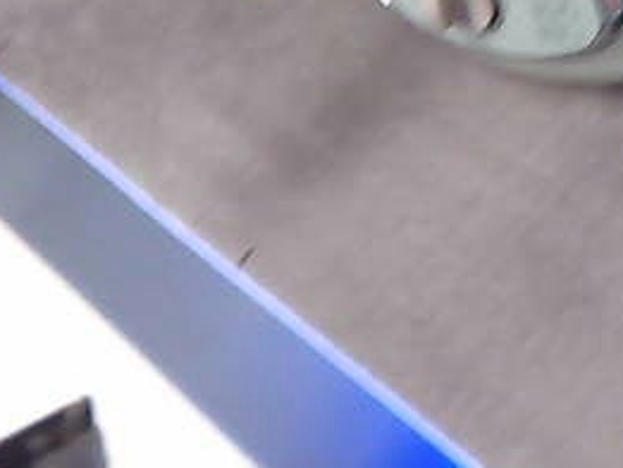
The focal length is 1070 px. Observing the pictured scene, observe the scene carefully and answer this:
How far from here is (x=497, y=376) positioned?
40.5cm

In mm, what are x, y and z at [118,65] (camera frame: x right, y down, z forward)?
(-97, -86, 564)

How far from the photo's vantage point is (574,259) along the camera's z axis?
0.415 metres

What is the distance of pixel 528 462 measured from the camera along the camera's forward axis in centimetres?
38.5

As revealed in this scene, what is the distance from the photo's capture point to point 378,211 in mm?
462

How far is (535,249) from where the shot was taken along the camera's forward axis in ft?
1.391

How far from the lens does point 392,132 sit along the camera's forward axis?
479mm

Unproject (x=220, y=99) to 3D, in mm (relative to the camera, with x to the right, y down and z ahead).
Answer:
(-43, -65, 527)

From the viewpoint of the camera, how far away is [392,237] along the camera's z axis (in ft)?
1.486

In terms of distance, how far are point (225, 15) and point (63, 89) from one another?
0.092m

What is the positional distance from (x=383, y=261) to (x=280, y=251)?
4.9cm

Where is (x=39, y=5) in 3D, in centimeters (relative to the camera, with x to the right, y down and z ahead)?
(-14.6, -12.4, 60.8)

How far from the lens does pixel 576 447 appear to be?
1.246ft

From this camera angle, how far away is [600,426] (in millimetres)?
380
